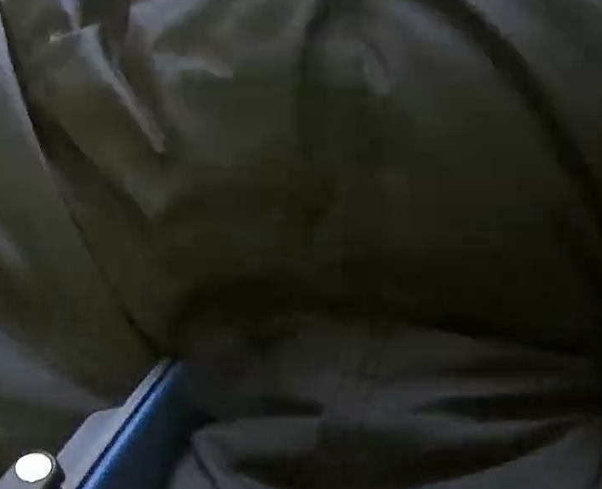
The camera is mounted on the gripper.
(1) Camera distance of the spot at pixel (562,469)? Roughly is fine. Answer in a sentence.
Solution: The z-distance from the camera to the spot at pixel (562,469) is 9 centimetres.
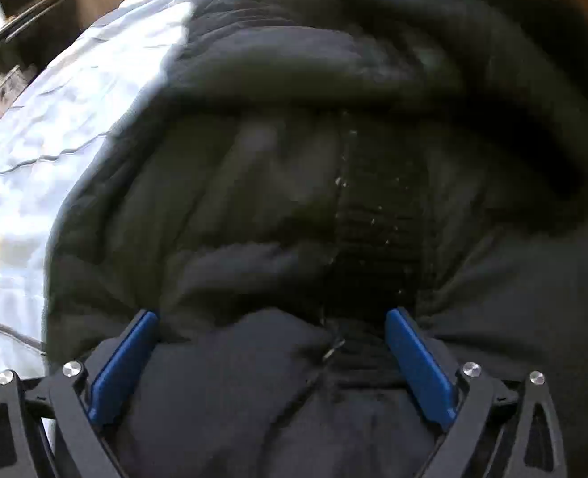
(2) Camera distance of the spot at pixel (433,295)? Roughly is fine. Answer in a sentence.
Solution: The z-distance from the camera to the spot at pixel (433,295) is 12 centimetres.
